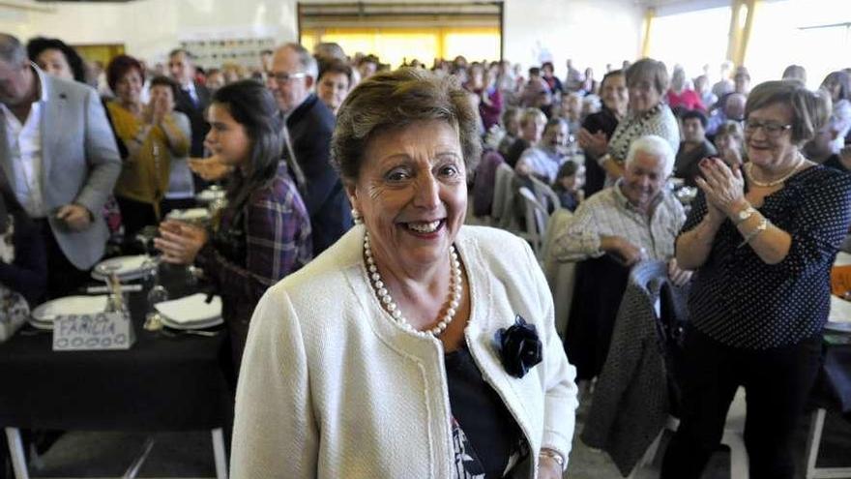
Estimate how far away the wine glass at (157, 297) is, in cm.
208.5
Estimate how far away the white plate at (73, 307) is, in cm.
206.8
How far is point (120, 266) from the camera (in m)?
2.381
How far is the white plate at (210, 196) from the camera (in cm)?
368.2
